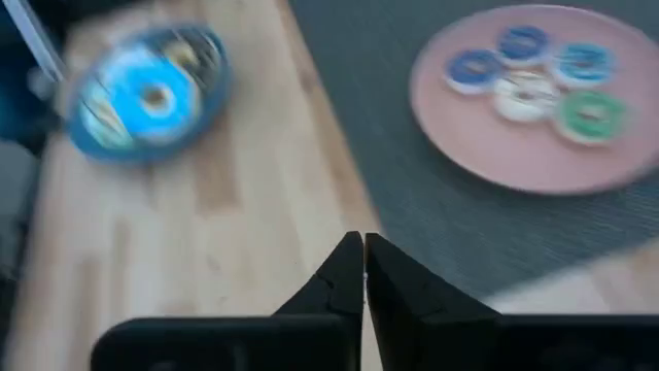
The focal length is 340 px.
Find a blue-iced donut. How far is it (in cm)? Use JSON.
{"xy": [154, 96], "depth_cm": 33.9}
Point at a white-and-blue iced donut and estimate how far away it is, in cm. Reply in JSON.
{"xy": [475, 68], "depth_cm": 30.6}
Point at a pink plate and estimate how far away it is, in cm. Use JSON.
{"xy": [518, 155], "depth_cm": 27.4}
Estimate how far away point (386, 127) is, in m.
0.323
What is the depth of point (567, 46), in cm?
29.5
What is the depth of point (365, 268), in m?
0.087
